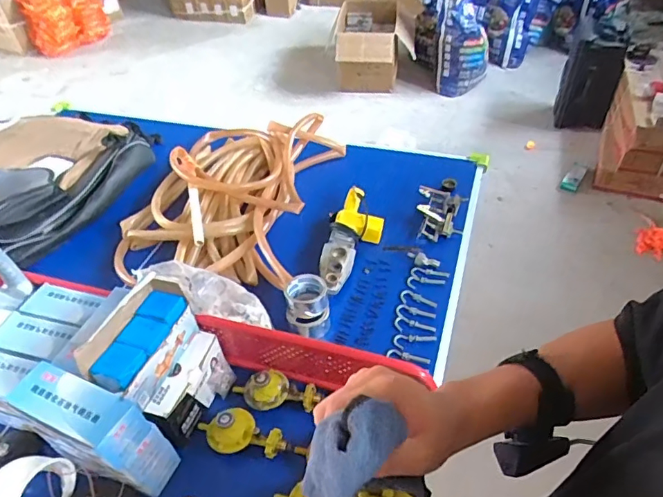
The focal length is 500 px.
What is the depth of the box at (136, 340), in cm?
83.0
